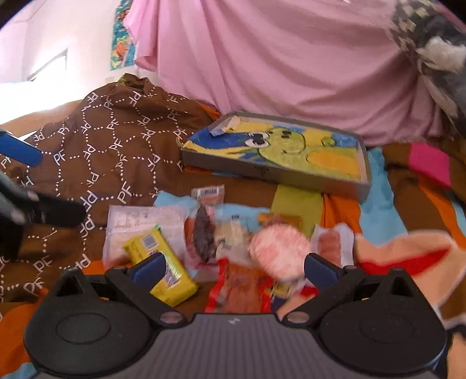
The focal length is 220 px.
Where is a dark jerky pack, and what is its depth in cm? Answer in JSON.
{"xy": [204, 233], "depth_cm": 29.0}
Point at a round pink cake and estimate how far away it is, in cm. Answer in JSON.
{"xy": [280, 254], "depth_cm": 24.2}
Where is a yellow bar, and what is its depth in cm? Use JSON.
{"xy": [182, 288], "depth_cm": 22.0}
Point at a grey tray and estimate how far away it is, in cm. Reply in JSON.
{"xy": [262, 172], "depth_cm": 35.7}
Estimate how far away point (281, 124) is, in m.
0.537
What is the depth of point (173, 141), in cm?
42.6
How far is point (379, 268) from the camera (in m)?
0.215
